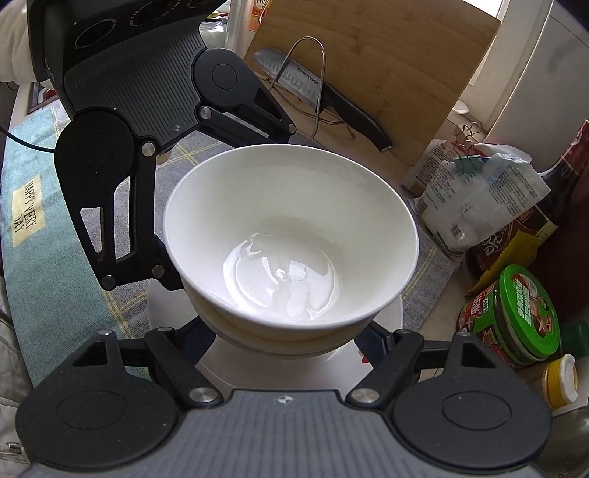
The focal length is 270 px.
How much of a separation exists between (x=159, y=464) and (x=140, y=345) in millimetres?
62

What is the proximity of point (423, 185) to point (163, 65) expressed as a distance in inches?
13.23

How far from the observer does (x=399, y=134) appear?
298mm

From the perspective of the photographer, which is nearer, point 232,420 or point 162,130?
point 232,420

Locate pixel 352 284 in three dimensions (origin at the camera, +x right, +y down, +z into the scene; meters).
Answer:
(0.033, 0.016, 0.129)

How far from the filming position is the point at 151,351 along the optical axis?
0.249 feet

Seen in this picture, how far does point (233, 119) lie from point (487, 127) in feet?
1.458

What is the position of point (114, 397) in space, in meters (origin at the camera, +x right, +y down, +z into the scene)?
(-0.039, 0.034, 0.047)

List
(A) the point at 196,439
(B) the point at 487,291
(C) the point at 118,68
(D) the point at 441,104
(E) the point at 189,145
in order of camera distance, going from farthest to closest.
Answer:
1. (E) the point at 189,145
2. (D) the point at 441,104
3. (B) the point at 487,291
4. (C) the point at 118,68
5. (A) the point at 196,439

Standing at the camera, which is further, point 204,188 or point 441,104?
point 441,104

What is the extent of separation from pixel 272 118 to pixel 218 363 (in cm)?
16.7

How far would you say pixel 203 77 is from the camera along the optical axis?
0.128 m

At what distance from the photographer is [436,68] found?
237 mm

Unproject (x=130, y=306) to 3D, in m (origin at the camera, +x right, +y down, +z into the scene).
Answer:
(-0.128, 0.045, 0.196)

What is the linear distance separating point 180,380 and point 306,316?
73 millimetres

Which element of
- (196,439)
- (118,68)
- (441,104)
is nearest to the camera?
(196,439)

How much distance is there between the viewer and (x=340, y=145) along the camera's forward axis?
388 millimetres

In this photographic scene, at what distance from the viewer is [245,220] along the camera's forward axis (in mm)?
144

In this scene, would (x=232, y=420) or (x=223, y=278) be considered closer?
(x=232, y=420)

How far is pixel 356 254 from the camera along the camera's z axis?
134 mm

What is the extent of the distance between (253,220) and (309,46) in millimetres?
347

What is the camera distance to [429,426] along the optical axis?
0.041 meters

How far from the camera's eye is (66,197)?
9.4cm
